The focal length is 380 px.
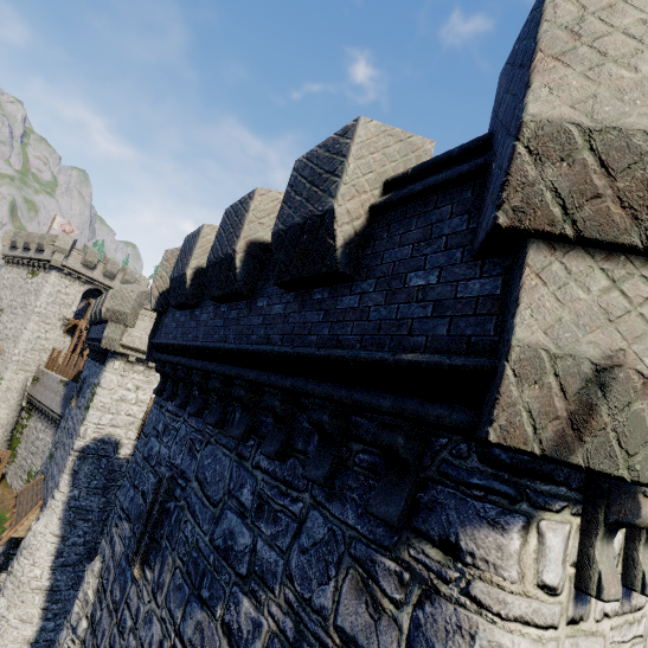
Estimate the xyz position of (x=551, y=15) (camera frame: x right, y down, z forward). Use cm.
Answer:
(148, -202, 254)

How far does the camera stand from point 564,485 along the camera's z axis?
2.83m

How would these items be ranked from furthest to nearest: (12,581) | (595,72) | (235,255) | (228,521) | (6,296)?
(6,296) → (12,581) → (235,255) → (228,521) → (595,72)

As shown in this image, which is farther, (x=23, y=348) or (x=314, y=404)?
(x=23, y=348)

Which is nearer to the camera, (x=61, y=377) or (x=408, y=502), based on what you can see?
(x=408, y=502)

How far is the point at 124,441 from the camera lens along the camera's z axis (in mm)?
18726

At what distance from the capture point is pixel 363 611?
3.22 meters

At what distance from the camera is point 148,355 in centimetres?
1021

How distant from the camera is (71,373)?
3290 centimetres

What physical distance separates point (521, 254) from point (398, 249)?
1342mm

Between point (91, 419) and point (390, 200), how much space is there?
19296 millimetres

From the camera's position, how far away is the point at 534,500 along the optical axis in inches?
108

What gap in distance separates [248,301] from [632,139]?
496 cm

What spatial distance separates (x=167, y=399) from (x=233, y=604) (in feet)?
16.8

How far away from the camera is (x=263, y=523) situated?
15.2ft

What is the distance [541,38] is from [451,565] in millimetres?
3647

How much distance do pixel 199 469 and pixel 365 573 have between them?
4049 mm

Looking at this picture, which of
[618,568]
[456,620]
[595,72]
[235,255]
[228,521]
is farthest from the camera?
[235,255]

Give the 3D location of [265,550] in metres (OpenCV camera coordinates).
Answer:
(-0.69, 2.65, 4.43)

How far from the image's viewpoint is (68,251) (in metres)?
36.9

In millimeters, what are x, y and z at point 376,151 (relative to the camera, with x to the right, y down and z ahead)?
(580, -1961, 4313)

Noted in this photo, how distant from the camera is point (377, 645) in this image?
119 inches

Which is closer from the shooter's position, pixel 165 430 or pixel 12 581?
pixel 165 430
